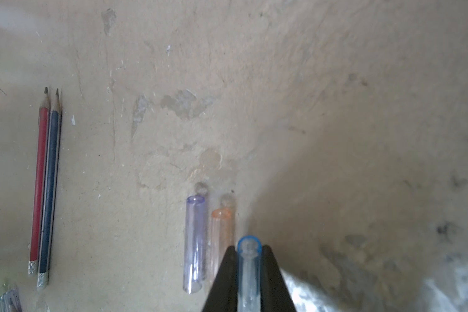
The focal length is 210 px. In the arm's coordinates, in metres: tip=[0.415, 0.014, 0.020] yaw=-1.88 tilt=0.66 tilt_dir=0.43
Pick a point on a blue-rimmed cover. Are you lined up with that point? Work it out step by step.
Blue-rimmed cover: at (249, 277)
Going straight down, the gripper lands at: (250, 256)
Gap right in the picture ≈ -0.001 m
Gap up in the picture ≈ -0.010 m
Picture right, in the arm's axes = (cos(yaw), sin(yaw)) = (cos(-1.88), sin(-1.88)) = (-0.304, -0.953)
Picture up, in the arm's axes = (-sin(yaw), cos(yaw)) = (0.953, -0.304)
Move = gap right * picture right + gap up * picture up = -0.001 * (-0.304, -0.953) + (-0.010) * (0.953, -0.304) = (-0.009, 0.004) m
Goal = tip + move = (0.415, 0.014) + (-0.009, 0.004) = (0.406, 0.018) m
Distance to move = sqrt((-0.009)^2 + 0.004^2) = 0.010 m
Lined up (within 0.02 m)? 0.010 < 0.02, so yes
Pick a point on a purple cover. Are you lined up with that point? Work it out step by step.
Purple cover: at (195, 244)
Going straight down, the gripper lands at: (250, 256)
Gap right in the picture ≈ -0.039 m
Gap up in the picture ≈ -0.005 m (as if seen from straight overhead; perspective puts the point's pixel above the landing spot)
Picture right, in the arm's axes = (cos(yaw), sin(yaw)) = (cos(-1.88), sin(-1.88)) = (-0.304, -0.953)
Picture up, in the arm's axes = (-sin(yaw), cos(yaw)) = (0.953, -0.304)
Move = gap right * picture right + gap up * picture up = -0.039 * (-0.304, -0.953) + (-0.005) * (0.953, -0.304) = (0.007, 0.039) m
Goal = tip + move = (0.415, 0.014) + (0.007, 0.039) = (0.422, 0.053) m
Distance to move = sqrt(0.007^2 + 0.039^2) = 0.040 m
Lined up (within 0.02 m)? 0.040 >= 0.02, so no
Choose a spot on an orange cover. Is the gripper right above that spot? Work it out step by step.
Orange cover: at (221, 235)
Going straight down, the gripper lands at: (250, 256)
Gap right in the picture ≈ -0.018 m
Gap up in the picture ≈ 0.005 m
Picture right, in the arm's axes = (cos(yaw), sin(yaw)) = (cos(-1.88), sin(-1.88)) = (-0.304, -0.953)
Picture up, in the arm's axes = (-sin(yaw), cos(yaw)) = (0.953, -0.304)
Move = gap right * picture right + gap up * picture up = -0.018 * (-0.304, -0.953) + 0.005 * (0.953, -0.304) = (0.010, 0.016) m
Goal = tip + move = (0.415, 0.014) + (0.010, 0.016) = (0.425, 0.030) m
Distance to move = sqrt(0.010^2 + 0.016^2) = 0.019 m
Lined up (within 0.02 m)? 0.019 < 0.02, so yes
